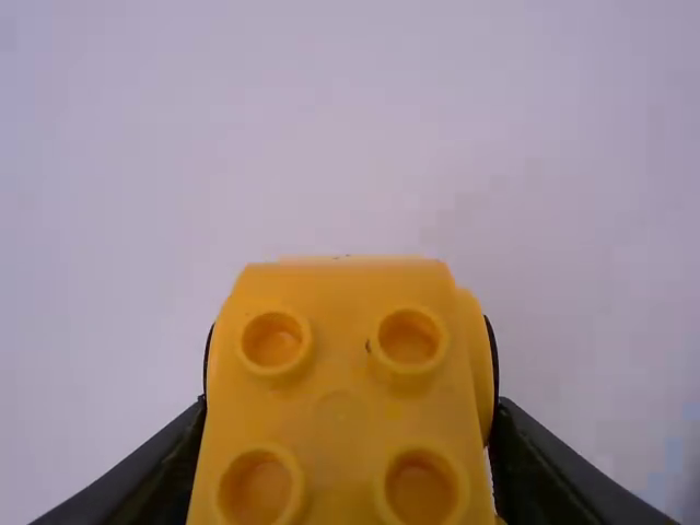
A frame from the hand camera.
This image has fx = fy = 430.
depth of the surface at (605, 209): 20.4 centimeters
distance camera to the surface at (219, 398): 6.6 centimeters
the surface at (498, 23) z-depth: 23.8 centimeters
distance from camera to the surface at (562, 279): 19.4 centimeters
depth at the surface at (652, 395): 17.8 centimeters
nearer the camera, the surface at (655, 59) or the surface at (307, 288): the surface at (307, 288)
